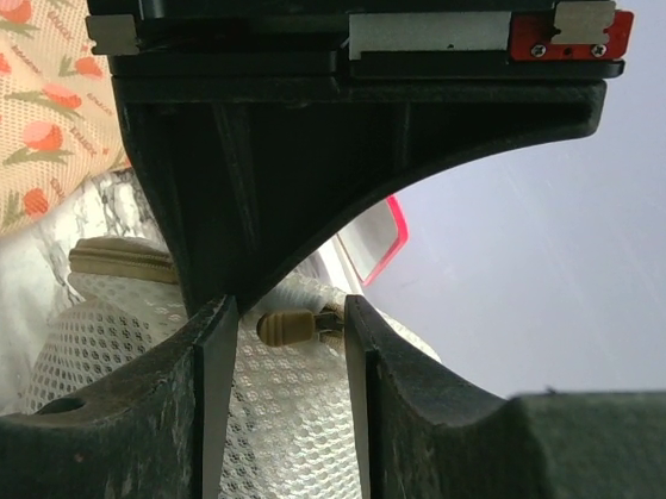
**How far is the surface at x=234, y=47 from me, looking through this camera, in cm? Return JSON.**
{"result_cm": 10.0}

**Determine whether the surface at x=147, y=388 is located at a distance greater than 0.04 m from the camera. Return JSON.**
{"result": true}

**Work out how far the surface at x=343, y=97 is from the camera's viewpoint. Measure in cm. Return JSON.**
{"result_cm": 10.0}

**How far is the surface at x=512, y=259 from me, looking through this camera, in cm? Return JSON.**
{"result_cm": 61.7}

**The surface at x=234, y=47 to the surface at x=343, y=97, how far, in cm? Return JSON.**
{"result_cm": 2.4}

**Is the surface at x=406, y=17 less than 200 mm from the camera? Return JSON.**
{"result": true}

